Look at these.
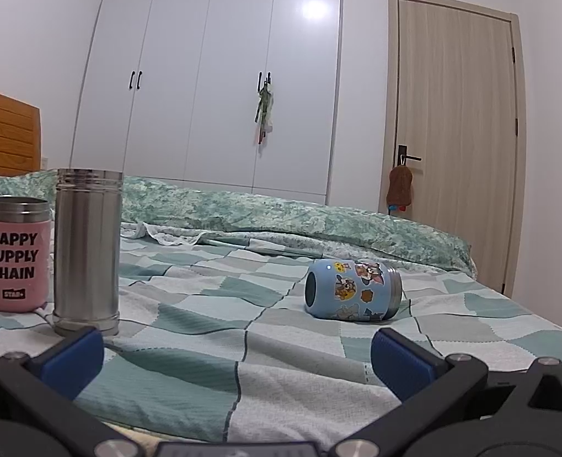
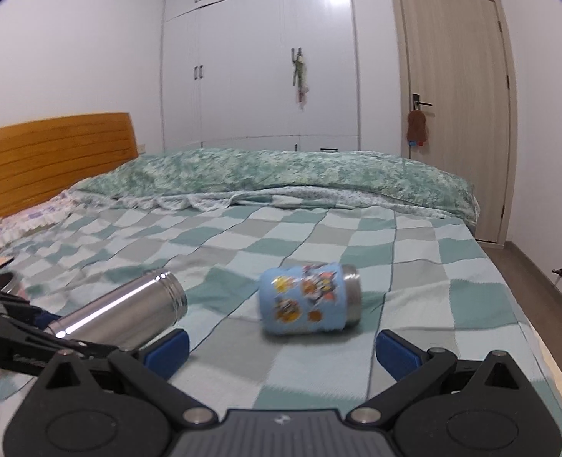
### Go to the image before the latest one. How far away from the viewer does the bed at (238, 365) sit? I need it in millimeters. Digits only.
258

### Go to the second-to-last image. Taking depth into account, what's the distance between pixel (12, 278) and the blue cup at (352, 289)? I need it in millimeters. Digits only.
391

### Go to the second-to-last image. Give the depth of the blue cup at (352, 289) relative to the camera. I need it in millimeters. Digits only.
508

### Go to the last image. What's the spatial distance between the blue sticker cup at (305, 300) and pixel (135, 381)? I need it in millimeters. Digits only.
251

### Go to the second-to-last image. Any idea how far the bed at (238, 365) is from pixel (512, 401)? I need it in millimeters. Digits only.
212

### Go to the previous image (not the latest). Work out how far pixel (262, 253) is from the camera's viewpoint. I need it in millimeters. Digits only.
1090

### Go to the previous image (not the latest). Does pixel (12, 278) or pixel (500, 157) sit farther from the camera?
pixel (500, 157)

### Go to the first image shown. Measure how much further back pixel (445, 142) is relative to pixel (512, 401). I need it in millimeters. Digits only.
2205

